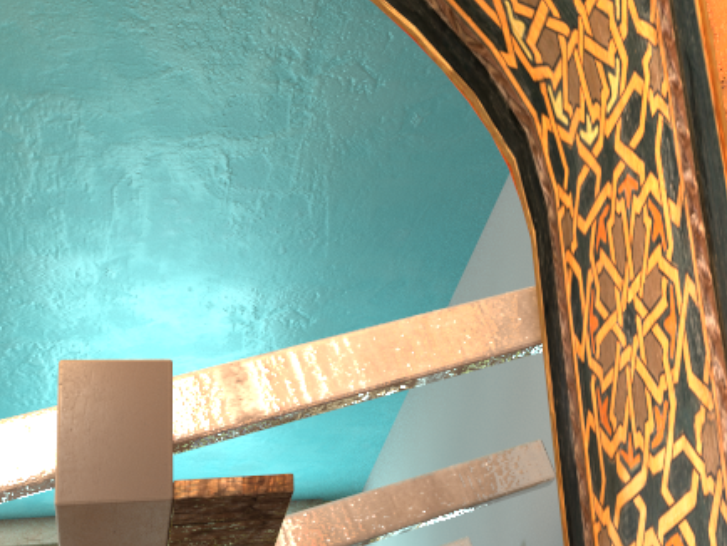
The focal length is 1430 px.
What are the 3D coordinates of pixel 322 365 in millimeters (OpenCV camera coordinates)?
(-75, 197, 3231)

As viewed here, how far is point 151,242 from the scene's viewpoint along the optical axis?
254 inches

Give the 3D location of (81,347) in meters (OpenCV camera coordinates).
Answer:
(-1.20, 0.35, 7.38)

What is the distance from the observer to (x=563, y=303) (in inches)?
120

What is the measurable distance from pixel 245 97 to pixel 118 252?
1287mm

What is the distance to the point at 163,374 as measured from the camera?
2780mm

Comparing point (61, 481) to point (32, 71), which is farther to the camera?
point (32, 71)

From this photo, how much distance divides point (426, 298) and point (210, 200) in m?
1.36

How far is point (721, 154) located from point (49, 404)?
6.19 meters

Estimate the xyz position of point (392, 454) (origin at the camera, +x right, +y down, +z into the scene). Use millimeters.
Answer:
(184, 1050, 8677)

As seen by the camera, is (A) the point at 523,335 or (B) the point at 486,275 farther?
(B) the point at 486,275

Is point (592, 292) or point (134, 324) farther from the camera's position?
point (134, 324)

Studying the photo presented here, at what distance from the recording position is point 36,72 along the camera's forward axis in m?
5.32

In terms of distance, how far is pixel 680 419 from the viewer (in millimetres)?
2340

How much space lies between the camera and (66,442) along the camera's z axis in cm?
270

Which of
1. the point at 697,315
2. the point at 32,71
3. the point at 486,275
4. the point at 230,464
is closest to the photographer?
the point at 697,315

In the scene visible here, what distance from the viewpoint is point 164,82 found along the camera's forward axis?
17.7 ft

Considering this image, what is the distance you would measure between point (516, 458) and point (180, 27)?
5.84 feet

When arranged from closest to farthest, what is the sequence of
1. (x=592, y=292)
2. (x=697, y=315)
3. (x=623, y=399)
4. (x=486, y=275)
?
(x=697, y=315) < (x=623, y=399) < (x=592, y=292) < (x=486, y=275)

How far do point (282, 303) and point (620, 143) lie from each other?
14.7 ft

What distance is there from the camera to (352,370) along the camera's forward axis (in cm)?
323

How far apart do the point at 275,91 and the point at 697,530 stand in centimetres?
345

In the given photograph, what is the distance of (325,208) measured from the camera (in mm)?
6251
